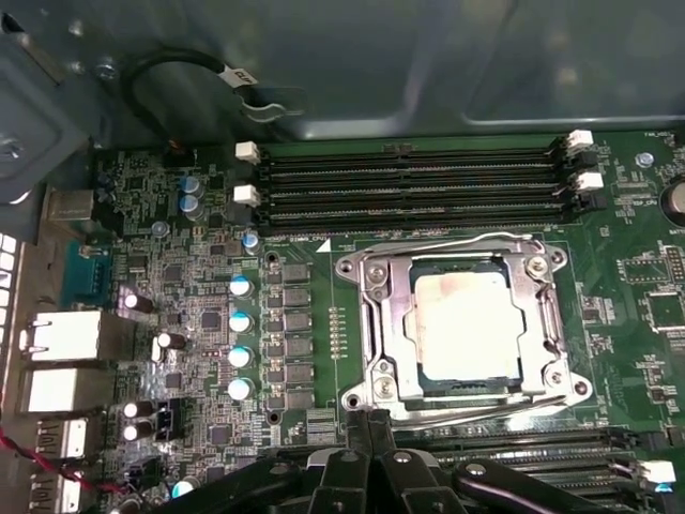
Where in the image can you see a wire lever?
(450, 244)

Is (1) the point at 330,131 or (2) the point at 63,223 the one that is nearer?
(2) the point at 63,223

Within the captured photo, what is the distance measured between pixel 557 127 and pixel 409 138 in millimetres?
72

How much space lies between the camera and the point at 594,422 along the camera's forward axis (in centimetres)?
17.3

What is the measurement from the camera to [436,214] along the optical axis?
19.3cm

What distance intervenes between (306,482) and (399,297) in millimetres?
90

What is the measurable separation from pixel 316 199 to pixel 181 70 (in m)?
0.074

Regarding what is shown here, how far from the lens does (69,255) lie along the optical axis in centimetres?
17.4

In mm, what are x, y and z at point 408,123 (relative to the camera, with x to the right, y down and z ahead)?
(31, -65, 198)

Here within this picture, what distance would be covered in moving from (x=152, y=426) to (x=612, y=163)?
237mm

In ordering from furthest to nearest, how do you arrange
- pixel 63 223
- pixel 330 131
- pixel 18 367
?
pixel 330 131
pixel 63 223
pixel 18 367

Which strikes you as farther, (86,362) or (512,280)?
(512,280)

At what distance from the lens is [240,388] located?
167 mm

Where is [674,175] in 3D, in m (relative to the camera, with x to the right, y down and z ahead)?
(0.162, -0.043, 0.203)

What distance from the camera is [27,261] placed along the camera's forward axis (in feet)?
0.499

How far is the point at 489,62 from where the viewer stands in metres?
0.162

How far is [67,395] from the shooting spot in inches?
5.74

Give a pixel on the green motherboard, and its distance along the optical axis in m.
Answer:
[301, 322], 0.175 m

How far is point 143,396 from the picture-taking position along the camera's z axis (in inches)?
6.80
